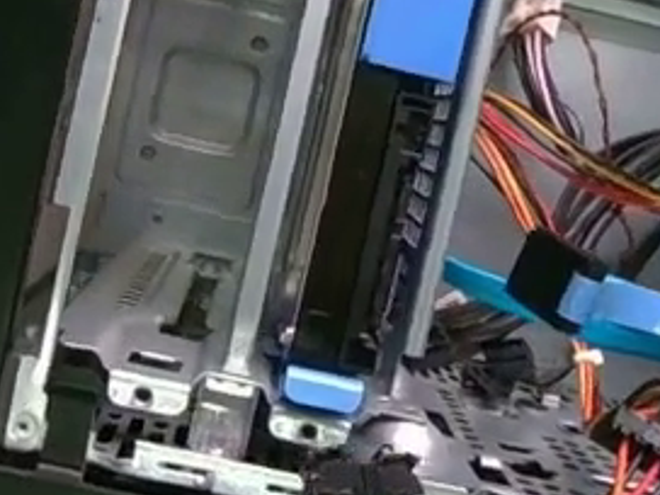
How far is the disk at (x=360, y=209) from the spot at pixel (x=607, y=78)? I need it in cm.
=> approximately 18.6 cm
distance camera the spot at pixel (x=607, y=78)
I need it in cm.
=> approximately 35.8 cm
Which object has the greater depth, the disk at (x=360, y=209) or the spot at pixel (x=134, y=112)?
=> the spot at pixel (x=134, y=112)
